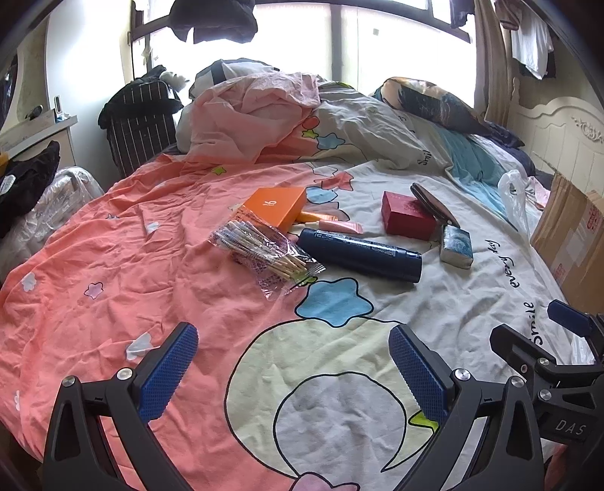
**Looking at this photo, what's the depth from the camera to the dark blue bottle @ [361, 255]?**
It's 22.8 centimetres away.

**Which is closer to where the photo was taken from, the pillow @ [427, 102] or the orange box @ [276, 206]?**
The orange box, by the look of it.

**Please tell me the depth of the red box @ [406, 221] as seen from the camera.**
27.6 centimetres from the camera.

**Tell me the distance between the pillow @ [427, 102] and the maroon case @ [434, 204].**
That's roughly 50.3 centimetres.

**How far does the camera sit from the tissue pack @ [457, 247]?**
Estimated at 23.4 centimetres.

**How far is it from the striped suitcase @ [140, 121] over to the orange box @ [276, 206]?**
Close to 80.4 centimetres.

